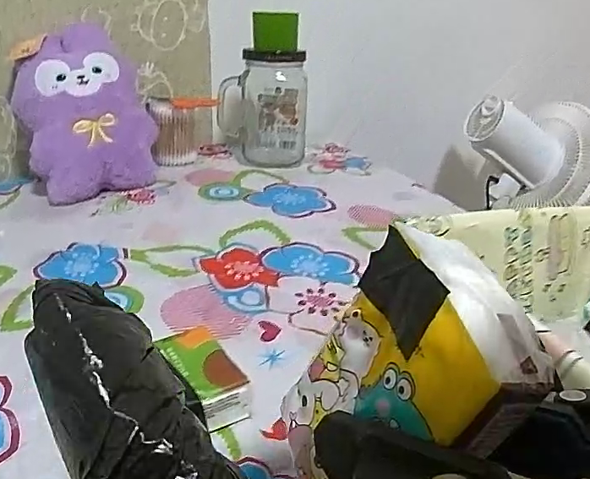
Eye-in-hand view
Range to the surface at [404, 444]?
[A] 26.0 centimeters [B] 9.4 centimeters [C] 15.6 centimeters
B
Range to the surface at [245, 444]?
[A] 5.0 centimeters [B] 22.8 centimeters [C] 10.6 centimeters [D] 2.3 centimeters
B
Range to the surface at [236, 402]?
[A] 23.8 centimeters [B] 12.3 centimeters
A
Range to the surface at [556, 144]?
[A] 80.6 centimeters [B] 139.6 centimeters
A
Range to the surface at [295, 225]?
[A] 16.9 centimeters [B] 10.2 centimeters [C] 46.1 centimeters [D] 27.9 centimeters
C
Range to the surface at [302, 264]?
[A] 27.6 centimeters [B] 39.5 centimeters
B
